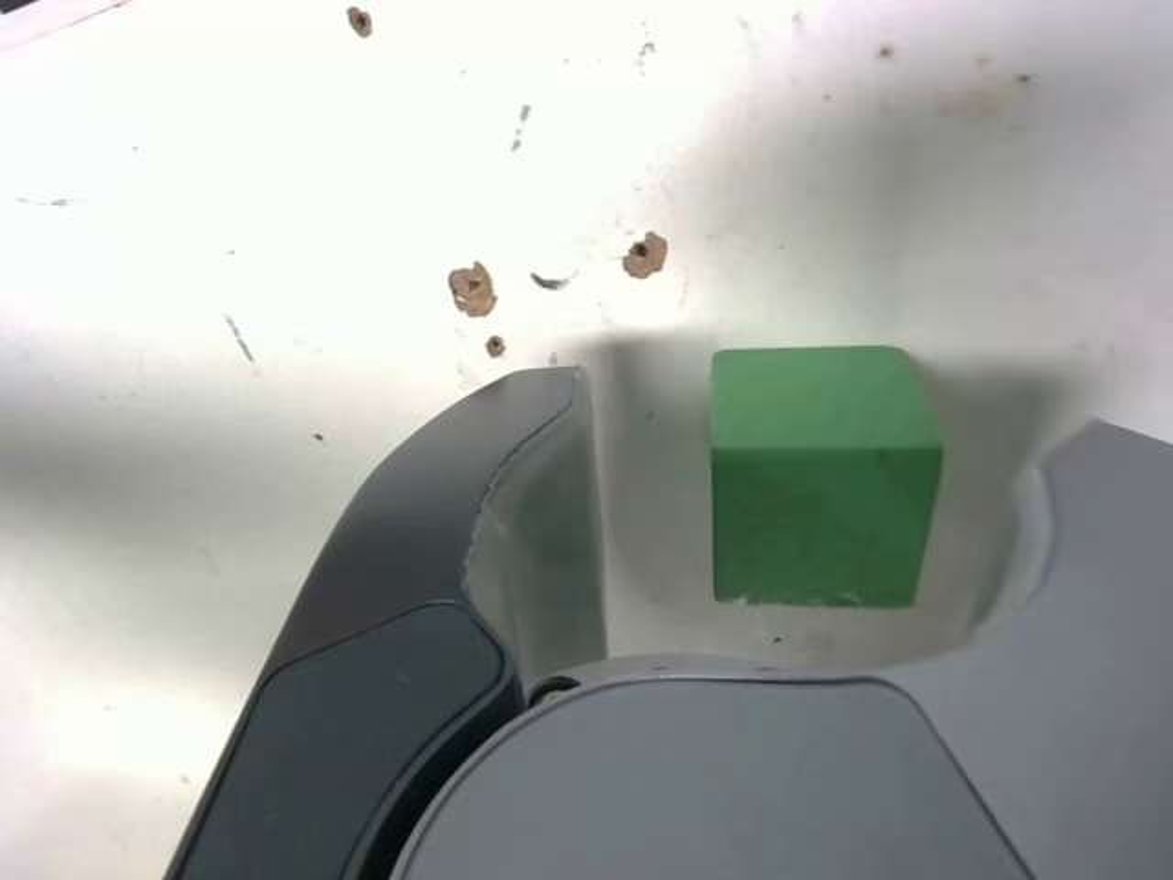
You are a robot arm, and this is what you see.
In the robot's view, is the green cube seen at (825, 468) wider than 70 millimeters?
A. Yes
B. No
Answer: B.
Which way, right or left, should the green cube seen at (825, 468) be shifted to be centred horizontally in the image?
A. left
B. right
Answer: A.
